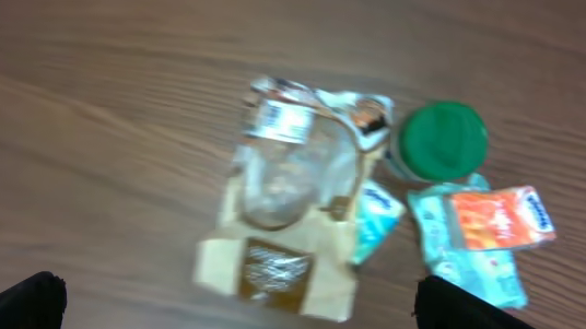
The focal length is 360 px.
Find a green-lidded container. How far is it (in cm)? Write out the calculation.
Location: (443, 140)
Edges: (437, 102), (437, 181)
Span in pixels = 181 - 102 = 79 px
Actual span: about 6.4 cm
Distance = focal length * actual span / span in pixels = 360 * 6.4 / 79 = 29.2 cm
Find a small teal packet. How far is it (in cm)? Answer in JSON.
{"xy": [372, 221], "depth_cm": 33.6}
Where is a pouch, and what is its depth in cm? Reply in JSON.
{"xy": [282, 224], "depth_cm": 34.4}
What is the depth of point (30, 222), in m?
0.401
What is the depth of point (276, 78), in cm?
38.4
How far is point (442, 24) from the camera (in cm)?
37.1
